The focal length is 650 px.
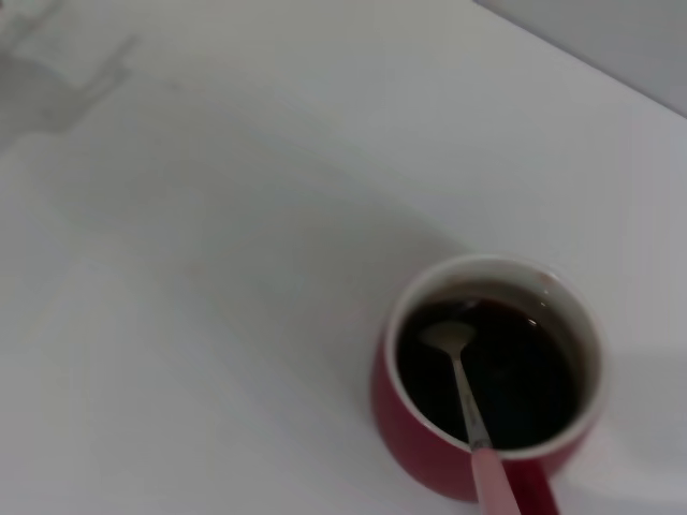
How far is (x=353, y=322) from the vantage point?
1.080 feet

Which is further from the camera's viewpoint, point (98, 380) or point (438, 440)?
point (98, 380)

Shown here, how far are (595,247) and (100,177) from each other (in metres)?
0.275

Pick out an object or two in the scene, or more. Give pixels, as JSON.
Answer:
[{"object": "pink spoon", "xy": [464, 399]}]

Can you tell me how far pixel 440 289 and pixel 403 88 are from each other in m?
0.174

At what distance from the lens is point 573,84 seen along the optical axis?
39.0 centimetres

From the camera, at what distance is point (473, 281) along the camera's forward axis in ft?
0.869

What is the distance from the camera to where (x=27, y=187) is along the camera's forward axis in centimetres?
37.3

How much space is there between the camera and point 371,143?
1.237ft

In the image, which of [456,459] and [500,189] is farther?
[500,189]

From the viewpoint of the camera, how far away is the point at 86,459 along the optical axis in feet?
0.999

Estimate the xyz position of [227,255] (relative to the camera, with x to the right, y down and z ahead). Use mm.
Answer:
(-66, -2, 348)

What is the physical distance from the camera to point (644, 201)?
354 mm

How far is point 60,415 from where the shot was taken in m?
0.314

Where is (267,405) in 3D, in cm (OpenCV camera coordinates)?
(-4.0, 7.0, 31.2)

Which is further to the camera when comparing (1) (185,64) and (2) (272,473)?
(1) (185,64)

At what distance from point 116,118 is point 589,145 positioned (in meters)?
0.277

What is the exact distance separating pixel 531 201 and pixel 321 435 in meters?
0.168
